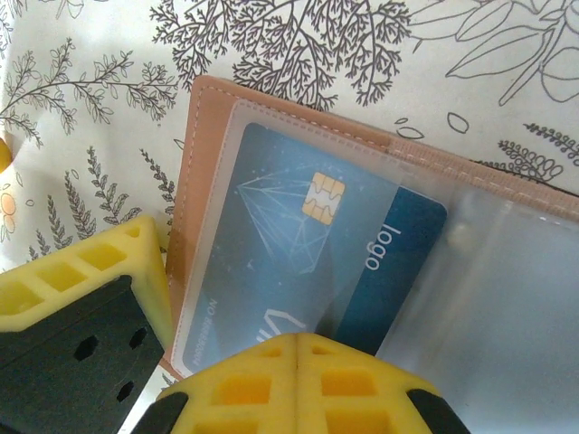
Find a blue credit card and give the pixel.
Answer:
(298, 235)

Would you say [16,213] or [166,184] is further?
[16,213]

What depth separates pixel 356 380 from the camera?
0.072 m

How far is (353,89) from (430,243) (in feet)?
0.136

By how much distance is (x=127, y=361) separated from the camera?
9.5cm

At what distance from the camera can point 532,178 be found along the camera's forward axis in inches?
2.88

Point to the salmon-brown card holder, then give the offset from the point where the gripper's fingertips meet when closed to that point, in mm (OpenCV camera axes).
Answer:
(205, 136), offset (-27, -60, 13)

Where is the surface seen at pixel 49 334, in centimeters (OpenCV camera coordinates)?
(-5.0, 2.4, 7.1)

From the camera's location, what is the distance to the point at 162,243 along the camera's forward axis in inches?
4.95

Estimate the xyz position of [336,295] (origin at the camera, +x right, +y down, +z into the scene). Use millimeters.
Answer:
(12, 21, 93)

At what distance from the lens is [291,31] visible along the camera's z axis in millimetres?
91

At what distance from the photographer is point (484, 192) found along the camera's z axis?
0.076 metres

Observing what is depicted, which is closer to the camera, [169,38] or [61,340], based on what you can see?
[61,340]

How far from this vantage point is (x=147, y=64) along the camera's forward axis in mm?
116

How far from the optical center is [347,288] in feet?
0.299

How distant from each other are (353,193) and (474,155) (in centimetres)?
2.8

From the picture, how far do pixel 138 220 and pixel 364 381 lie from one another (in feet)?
0.279

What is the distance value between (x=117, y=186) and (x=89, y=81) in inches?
1.58

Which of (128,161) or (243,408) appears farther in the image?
(128,161)
